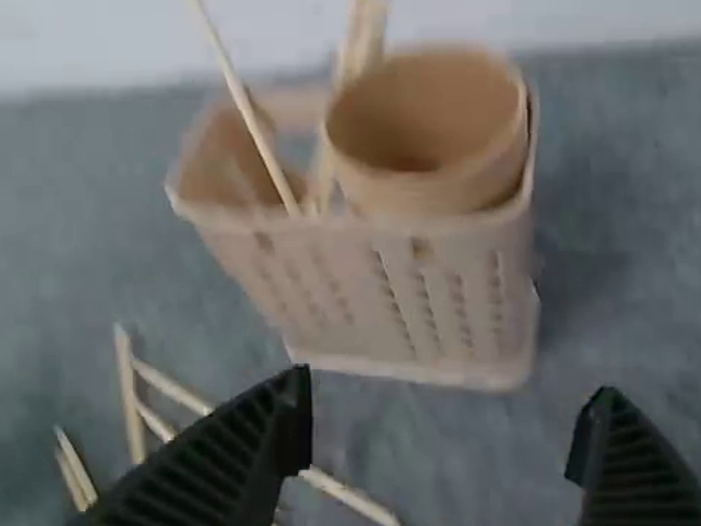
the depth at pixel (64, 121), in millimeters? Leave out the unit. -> 615
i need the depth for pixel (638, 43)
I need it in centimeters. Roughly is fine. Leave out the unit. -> 46
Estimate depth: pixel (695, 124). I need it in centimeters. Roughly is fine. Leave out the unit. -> 41
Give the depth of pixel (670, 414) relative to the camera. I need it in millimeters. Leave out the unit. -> 327
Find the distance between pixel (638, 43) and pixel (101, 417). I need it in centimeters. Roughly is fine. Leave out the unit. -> 44
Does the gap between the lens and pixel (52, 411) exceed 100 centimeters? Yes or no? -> No.
